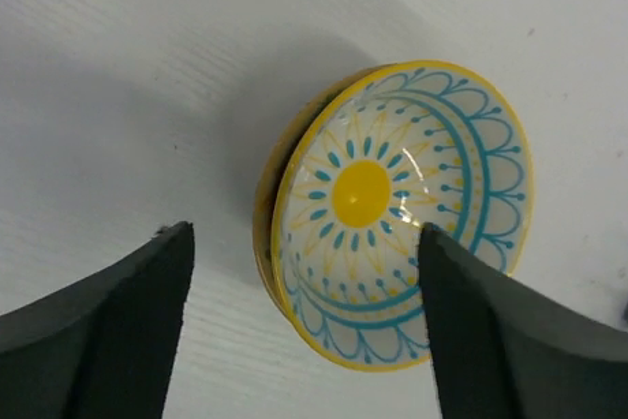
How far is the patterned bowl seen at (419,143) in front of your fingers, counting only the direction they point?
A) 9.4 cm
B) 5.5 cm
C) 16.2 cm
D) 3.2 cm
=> A
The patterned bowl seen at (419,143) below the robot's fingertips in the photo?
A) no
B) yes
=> A
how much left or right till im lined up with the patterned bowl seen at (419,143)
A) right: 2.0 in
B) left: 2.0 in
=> A
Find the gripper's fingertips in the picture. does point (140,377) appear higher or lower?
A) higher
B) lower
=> B
